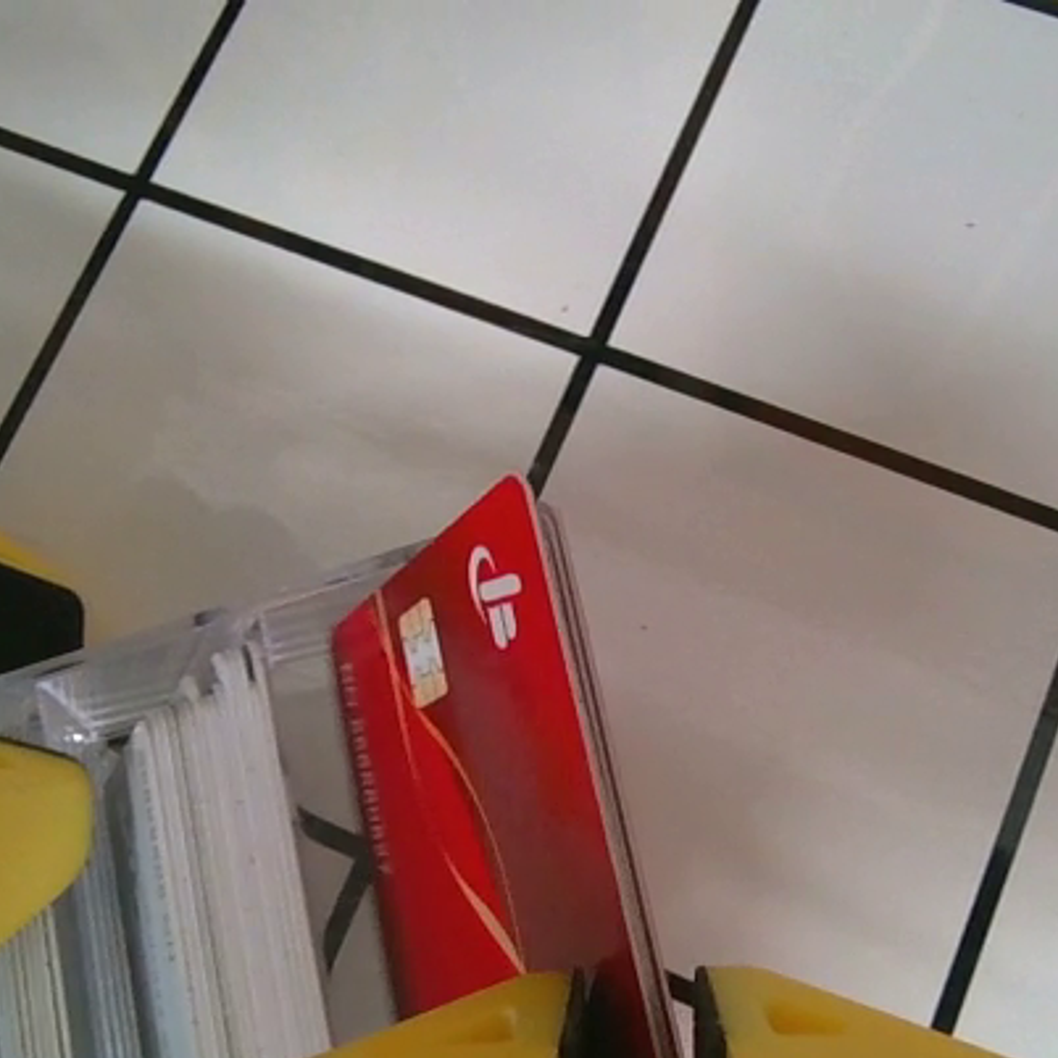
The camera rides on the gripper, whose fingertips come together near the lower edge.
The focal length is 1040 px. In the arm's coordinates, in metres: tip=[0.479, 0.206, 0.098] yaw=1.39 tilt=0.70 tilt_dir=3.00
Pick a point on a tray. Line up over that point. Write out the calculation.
Tray: at (177, 690)
Spot straight below the gripper: (643, 1026)
Error right in the image ≈ -0.055 m
Error up in the image ≈ 0.037 m
Image right, in the arm's axes = (cos(yaw), sin(yaw)) = (cos(1.39), sin(1.39)) = (0.180, 0.984)
Image up, in the arm's axes = (-sin(yaw), cos(yaw)) = (-0.984, 0.180)
Move = error right * image right + error up * image up = -0.055 * (0.180, 0.984) + 0.037 * (-0.984, 0.180) = (-0.046, -0.047) m
Goal = tip + move = (0.479, 0.206) + (-0.046, -0.047) = (0.433, 0.159) m
Distance to move = sqrt((-0.046)^2 + (-0.047)^2) = 0.066 m
Lined up before the move (within 0.02 m)? 0.066 >= 0.02, so no
